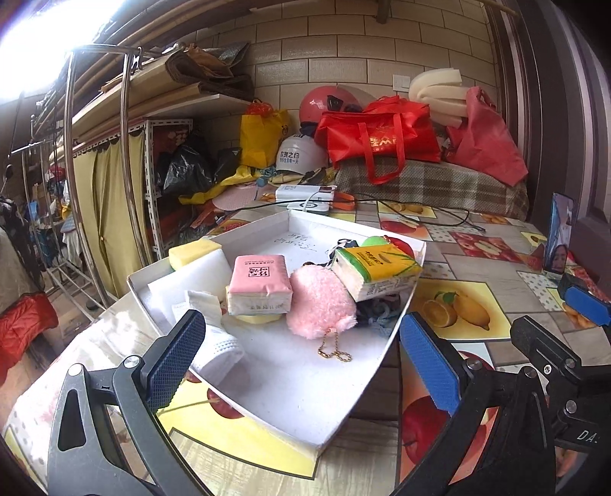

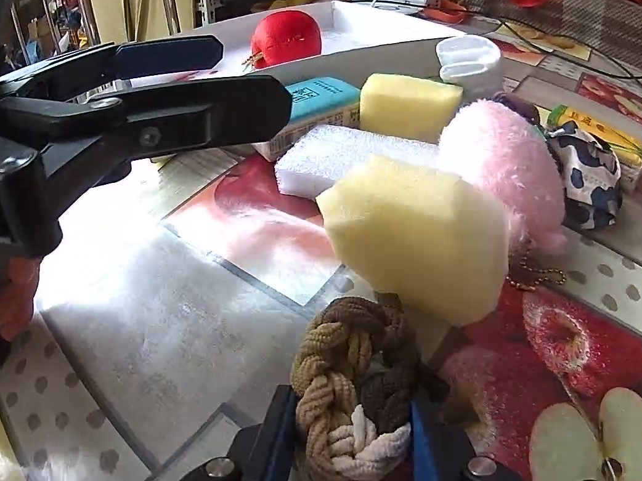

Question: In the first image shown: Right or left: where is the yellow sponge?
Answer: left

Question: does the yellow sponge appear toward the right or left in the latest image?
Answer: right

